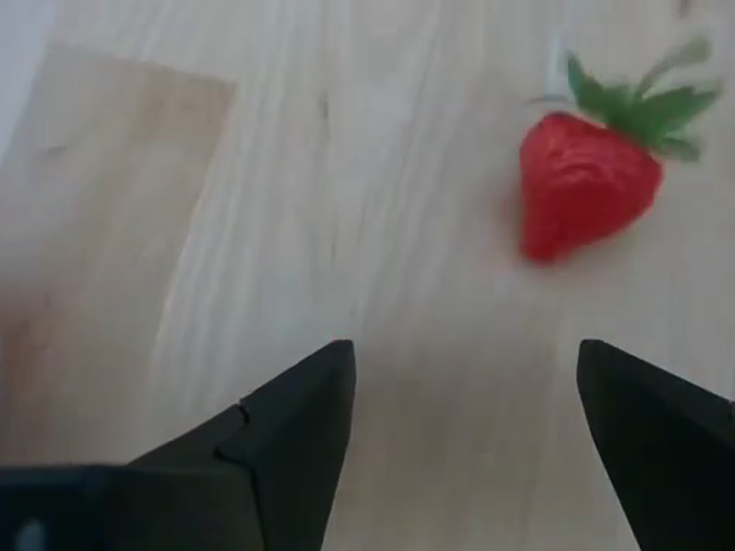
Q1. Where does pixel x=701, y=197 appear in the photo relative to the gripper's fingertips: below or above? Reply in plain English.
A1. Pixel x=701, y=197 appears above the gripper's fingertips in the photo.

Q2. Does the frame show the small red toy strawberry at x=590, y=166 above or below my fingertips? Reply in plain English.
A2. The small red toy strawberry at x=590, y=166 appears above the fingertips in the frame.

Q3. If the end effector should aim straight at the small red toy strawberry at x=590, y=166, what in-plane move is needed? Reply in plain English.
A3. Correction is 1.0in to the right and 1.7in up.

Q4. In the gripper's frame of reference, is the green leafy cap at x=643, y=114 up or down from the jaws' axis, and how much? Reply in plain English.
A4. Roughly 2.1in up.

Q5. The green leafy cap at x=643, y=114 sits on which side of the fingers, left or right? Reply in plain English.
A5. Hmm, right.

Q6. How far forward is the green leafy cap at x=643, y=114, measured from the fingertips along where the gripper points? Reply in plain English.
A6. Approx. 1.6in.

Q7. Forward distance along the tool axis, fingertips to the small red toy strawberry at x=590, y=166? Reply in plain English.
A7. Something like 0.5in.

